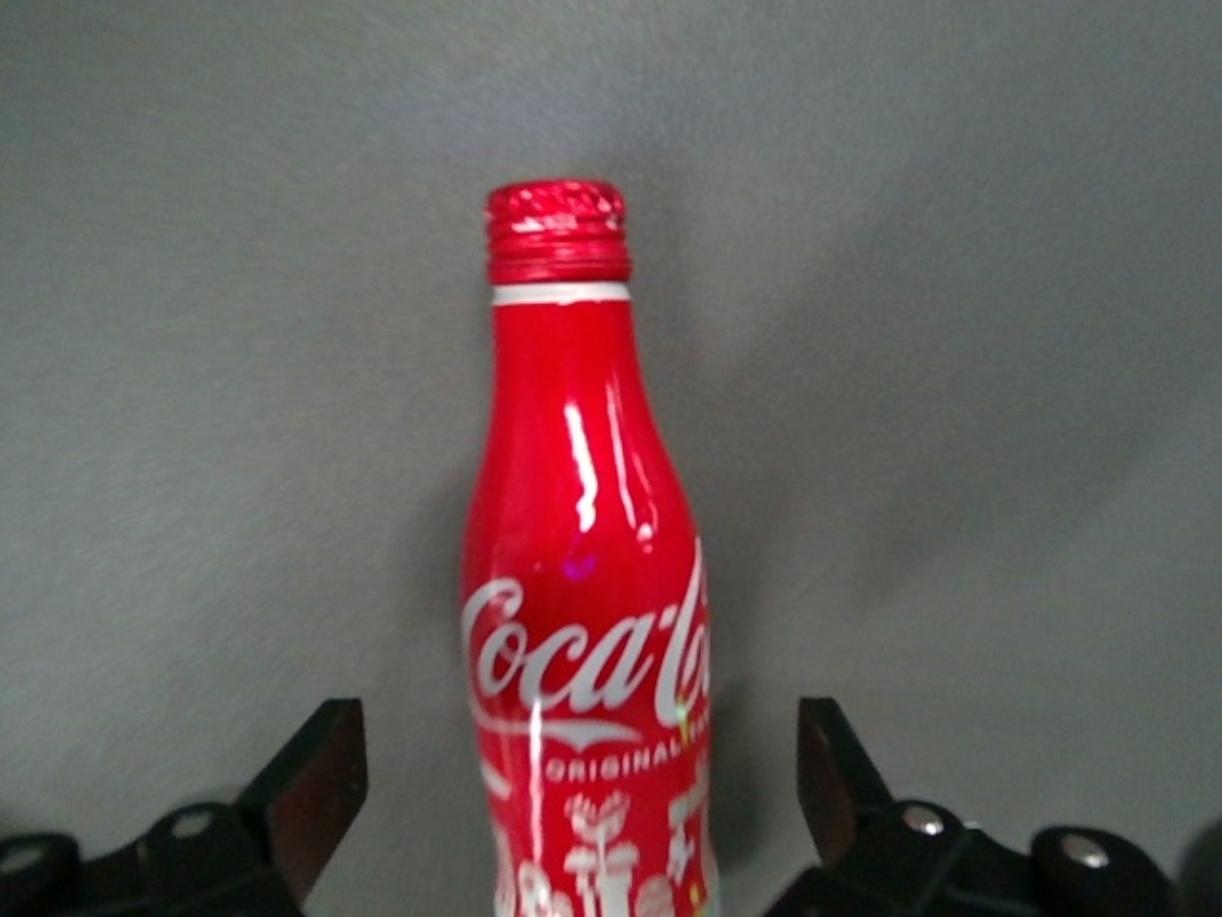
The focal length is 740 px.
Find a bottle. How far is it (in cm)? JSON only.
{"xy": [583, 564], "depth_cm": 12.0}
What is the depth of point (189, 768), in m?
0.179
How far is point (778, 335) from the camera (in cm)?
17.9
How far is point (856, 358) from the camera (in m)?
0.182
